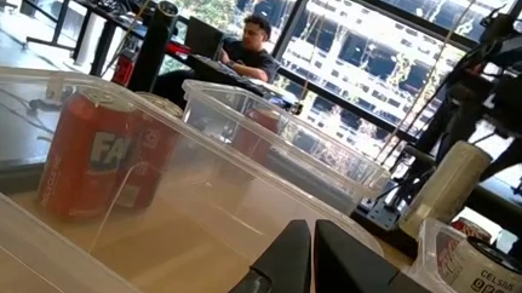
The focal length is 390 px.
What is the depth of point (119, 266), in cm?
35.6
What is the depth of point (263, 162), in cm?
42.1
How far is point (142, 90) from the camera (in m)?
2.16
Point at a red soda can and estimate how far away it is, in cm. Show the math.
Position in the image: (90, 143)
Edge pixels: (67, 217), (106, 94)
Span in the image = sqrt((106 - 67)**2 + (217 - 94)**2) = 129 px
Actual span ~ 12.3 cm
Depth = focal length * actual span / span in the image = 390 * 12.3 / 129 = 37.2 cm
